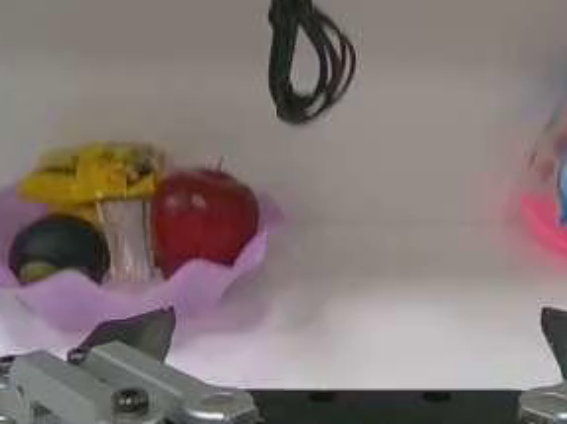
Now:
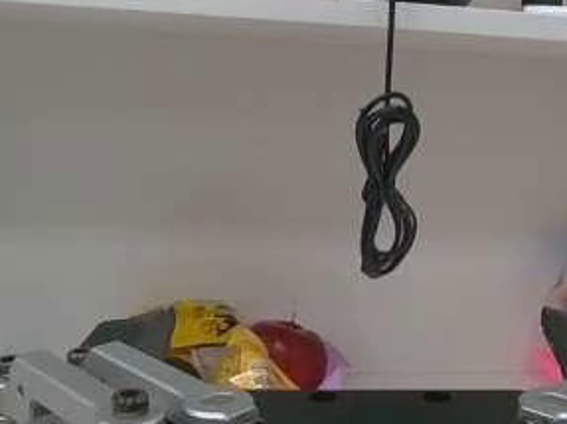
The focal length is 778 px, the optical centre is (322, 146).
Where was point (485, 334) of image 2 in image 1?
[460, 180]
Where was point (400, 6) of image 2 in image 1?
out of view
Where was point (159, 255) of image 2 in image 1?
[68, 88]
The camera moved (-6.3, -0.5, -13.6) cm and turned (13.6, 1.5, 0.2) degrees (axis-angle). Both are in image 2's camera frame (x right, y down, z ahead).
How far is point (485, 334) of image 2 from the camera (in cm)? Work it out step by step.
Same point in image 1: (460, 180)
Lens distortion: small
Corrected for the turn = (460, 180) rotated by (-13.6, -1.5, -0.2) degrees = (444, 370)
Disparity in x = 444 − 485 = -41 px
Pixels from centre = 444 − 322 = 122 px
Depth = (focal length × move right − pixels from centre × move ahead) / disparity = (778 × (-6.3) − 122 × (-13.6)) / (-41) = (-4901.4 − (-1659.2)) / (-41) = -3242.2 / (-41) = 79.1 cm
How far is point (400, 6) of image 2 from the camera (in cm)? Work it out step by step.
Same point in image 1: out of view, so can't triangulate
Depth ≈ 51.5 cm
